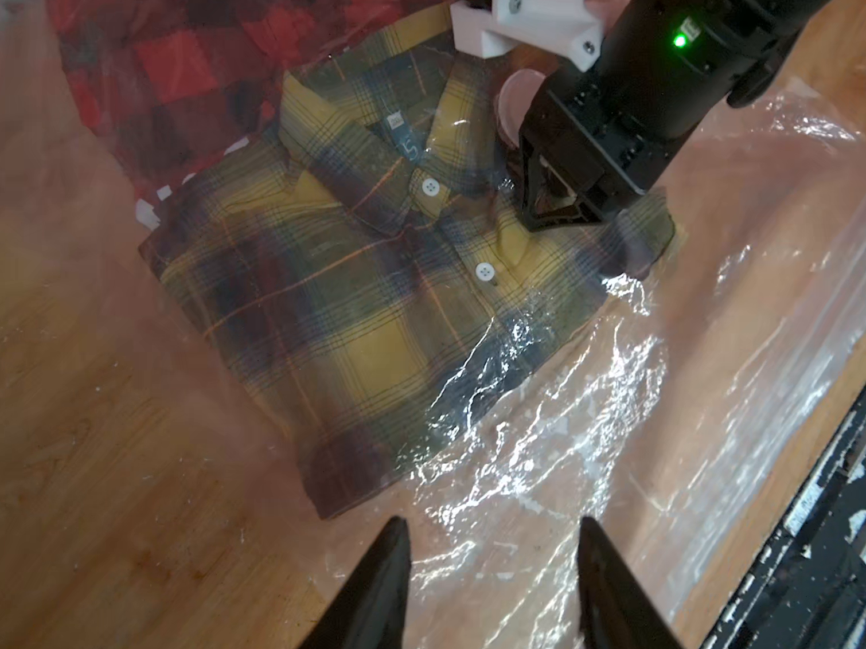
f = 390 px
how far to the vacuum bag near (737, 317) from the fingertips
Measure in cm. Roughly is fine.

Around 26 centimetres to the vacuum bag near (737, 317).

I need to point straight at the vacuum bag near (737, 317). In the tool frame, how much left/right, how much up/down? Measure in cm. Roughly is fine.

Shift 18 centimetres to the right and 4 centimetres down.

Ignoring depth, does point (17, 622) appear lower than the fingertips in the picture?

Yes.

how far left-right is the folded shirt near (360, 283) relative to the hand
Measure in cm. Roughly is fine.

8 centimetres to the left, approximately.

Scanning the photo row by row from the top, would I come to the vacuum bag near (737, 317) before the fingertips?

Yes.

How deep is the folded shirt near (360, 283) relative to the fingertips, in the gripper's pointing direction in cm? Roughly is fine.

Around 17 centimetres to go.

